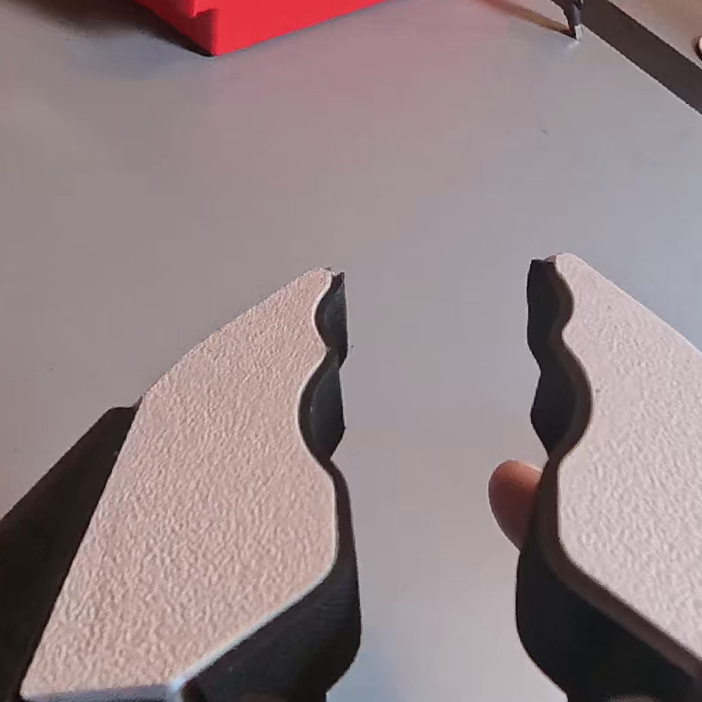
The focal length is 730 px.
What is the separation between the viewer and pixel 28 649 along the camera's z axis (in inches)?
2.79

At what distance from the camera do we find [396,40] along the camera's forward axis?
0.361m

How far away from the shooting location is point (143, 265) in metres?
0.242

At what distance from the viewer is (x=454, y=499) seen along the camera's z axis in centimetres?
20.7

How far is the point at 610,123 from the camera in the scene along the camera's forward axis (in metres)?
0.353

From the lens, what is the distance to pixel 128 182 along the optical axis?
0.868 feet

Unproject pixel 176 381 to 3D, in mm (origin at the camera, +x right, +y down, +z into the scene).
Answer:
(-22, 3, 102)

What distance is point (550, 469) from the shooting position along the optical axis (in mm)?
82

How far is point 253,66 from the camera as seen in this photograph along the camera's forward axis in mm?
323

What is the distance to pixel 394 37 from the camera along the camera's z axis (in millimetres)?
363
